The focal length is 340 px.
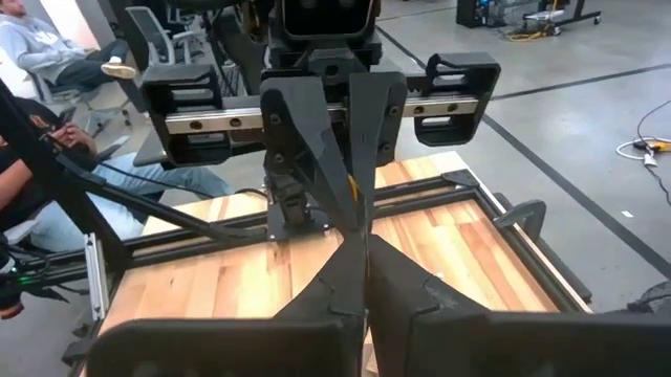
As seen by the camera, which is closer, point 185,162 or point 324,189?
point 324,189

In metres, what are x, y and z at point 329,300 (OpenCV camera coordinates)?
(-0.001, 0.021, 0.064)

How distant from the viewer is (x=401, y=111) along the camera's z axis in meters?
0.18

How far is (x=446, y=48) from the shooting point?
3.98m

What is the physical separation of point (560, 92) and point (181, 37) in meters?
3.60

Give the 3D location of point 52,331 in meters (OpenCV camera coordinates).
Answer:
(-1.271, 0.642, 1.528)

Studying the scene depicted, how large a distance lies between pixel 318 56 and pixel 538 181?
2170mm

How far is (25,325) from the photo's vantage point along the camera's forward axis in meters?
1.59

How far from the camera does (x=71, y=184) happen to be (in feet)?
1.80

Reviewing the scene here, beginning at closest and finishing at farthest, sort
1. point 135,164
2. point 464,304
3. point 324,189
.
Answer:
point 464,304, point 324,189, point 135,164

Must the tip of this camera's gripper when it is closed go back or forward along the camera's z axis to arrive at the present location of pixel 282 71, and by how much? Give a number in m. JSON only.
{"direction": "forward", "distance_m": 0.058}

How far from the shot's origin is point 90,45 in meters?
3.68

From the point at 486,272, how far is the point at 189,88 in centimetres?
53.6

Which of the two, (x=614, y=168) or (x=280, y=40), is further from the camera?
(x=614, y=168)

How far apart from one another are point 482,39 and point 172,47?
3564 mm

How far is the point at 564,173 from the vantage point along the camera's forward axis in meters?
2.00

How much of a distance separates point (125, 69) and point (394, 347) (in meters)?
3.55

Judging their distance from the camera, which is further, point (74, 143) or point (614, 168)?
point (614, 168)

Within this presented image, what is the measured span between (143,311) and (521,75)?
3.53 meters

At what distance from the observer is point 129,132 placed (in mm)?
3206

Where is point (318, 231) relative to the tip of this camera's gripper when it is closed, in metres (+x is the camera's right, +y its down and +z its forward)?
(-0.039, 0.064, 0.566)

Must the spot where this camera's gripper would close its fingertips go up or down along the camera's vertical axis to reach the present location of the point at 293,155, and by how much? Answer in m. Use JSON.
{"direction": "up", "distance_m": 0.037}

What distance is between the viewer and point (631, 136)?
2.18 meters

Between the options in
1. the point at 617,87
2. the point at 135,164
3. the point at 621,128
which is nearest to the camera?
the point at 135,164

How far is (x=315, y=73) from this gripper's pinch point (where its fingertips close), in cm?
10.2

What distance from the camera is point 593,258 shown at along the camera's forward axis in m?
1.51

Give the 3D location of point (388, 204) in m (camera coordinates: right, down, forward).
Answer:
(0.115, 0.030, 0.703)
